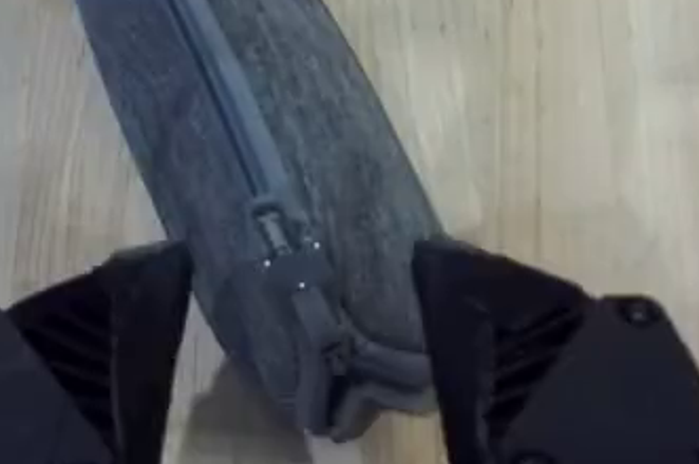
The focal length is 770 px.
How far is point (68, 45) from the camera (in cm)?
32.4
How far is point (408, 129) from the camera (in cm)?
29.2
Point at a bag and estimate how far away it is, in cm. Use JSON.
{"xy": [284, 186], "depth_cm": 19.7}
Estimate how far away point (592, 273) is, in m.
0.271
